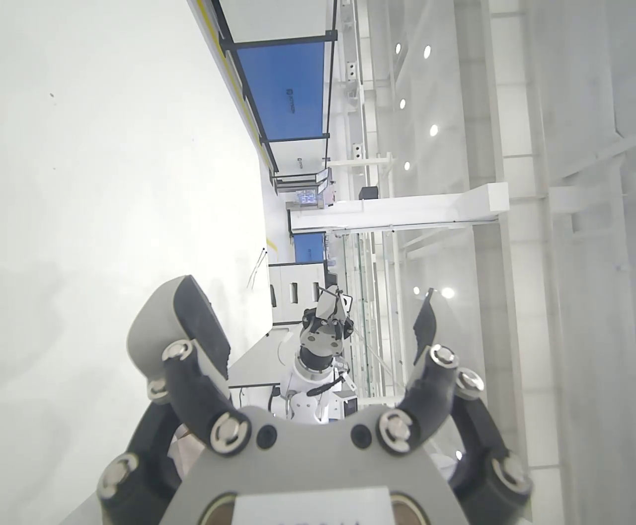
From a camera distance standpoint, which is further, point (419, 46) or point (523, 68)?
point (419, 46)

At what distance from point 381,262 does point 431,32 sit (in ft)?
13.435

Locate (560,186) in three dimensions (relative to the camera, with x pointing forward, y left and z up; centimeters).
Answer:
(234.3, -265.0, 99.9)

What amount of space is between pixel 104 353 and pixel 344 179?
577.0 cm

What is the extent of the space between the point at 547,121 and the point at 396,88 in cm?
348.2

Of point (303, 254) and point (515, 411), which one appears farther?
point (303, 254)

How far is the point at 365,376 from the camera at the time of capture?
5.319 m

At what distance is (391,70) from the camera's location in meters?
4.880

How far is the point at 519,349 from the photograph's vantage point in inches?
98.60

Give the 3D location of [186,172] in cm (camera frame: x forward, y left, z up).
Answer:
(30.5, 17.7, 14.5)

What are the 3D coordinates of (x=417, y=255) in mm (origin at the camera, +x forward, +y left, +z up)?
(4472, -2052, 461)

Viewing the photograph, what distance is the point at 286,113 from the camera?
7.789 feet

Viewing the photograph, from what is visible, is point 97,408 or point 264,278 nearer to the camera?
point 97,408

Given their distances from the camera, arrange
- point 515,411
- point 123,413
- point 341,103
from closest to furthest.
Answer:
point 123,413 → point 515,411 → point 341,103

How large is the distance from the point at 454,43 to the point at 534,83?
147.5 cm

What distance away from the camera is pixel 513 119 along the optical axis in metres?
2.517

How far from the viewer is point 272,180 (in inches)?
138.05

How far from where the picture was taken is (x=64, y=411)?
13.7 cm

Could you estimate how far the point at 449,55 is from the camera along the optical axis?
3259 mm

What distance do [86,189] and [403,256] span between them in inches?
209.08

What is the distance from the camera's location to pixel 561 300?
7.625ft

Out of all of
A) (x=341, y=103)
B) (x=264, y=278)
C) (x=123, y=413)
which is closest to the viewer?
(x=123, y=413)

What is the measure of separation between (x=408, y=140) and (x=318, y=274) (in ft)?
15.115
